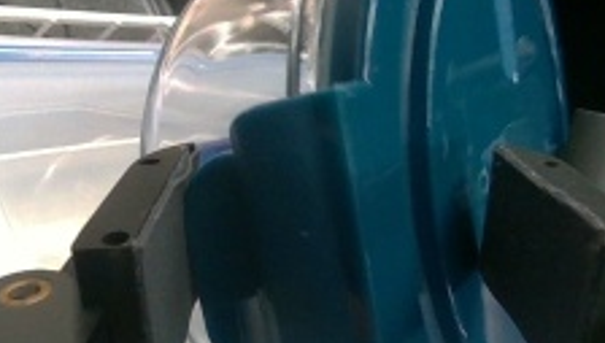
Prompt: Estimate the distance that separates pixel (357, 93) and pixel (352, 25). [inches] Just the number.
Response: 0.5

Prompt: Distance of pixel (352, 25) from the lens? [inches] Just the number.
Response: 3.6

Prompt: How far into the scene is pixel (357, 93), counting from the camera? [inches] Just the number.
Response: 3.4

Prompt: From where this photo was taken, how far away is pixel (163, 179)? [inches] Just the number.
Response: 3.7

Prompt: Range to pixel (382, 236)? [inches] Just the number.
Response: 3.5

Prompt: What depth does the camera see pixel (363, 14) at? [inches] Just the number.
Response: 3.6

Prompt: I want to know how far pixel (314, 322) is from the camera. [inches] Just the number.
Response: 3.6

